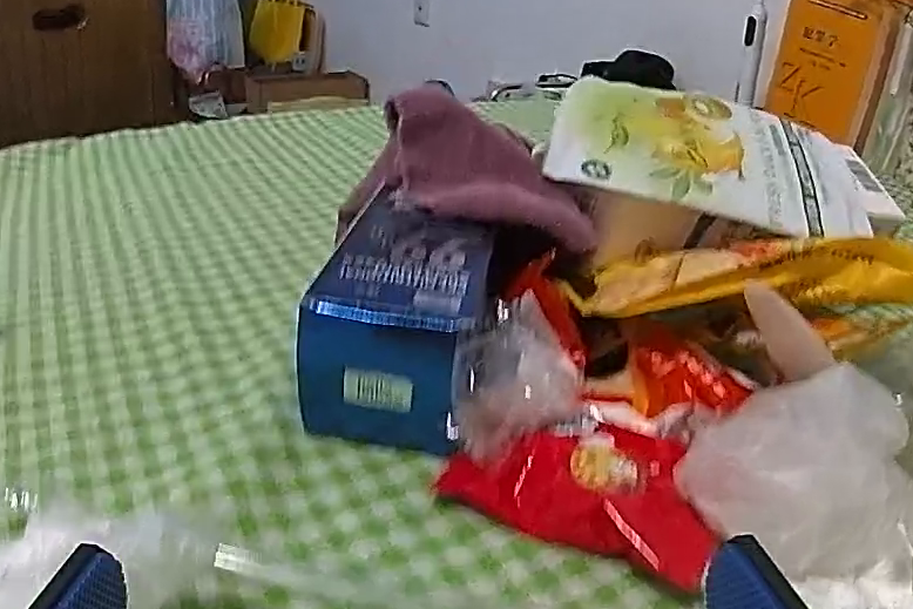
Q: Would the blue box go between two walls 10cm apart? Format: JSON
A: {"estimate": true}
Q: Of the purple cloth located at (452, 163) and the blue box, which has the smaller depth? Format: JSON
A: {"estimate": "blue box"}
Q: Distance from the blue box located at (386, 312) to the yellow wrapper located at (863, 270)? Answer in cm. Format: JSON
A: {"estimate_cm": 21.4}
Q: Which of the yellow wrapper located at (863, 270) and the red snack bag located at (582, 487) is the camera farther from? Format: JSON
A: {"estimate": "yellow wrapper"}
